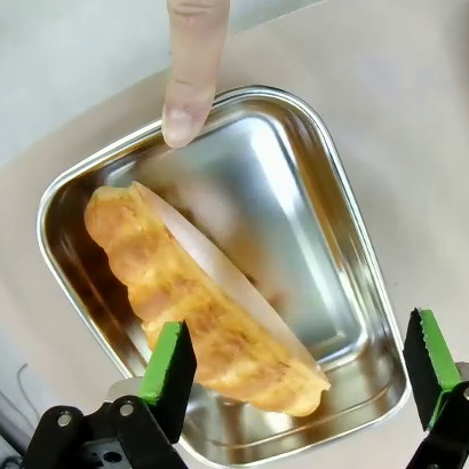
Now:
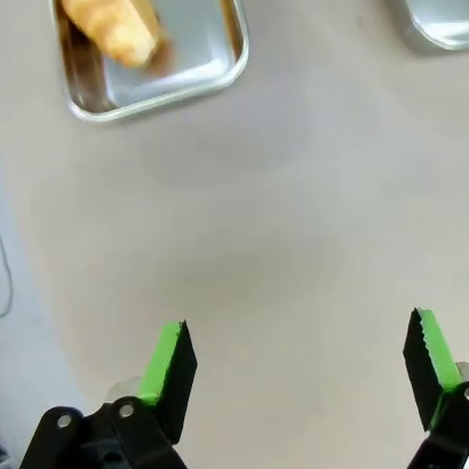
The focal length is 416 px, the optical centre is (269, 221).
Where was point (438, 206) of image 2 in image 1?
out of view
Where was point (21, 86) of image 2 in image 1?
[83, 374]
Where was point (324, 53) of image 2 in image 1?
[461, 296]
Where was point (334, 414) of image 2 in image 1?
out of view
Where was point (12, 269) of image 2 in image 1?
hidden
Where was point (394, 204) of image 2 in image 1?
out of view
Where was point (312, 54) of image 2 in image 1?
[449, 301]
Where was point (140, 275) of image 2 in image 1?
out of view
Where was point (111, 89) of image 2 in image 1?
hidden
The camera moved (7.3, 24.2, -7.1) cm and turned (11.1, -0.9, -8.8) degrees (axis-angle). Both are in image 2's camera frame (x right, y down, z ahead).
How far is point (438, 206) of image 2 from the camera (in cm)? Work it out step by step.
In image 1: out of view, so can't triangulate
Estimated depth ~ 31.8 cm
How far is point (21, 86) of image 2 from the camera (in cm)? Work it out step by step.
In image 1: (83, 374)
Lens distortion: too large to triangulate
Estimated depth ~ 29.6 cm
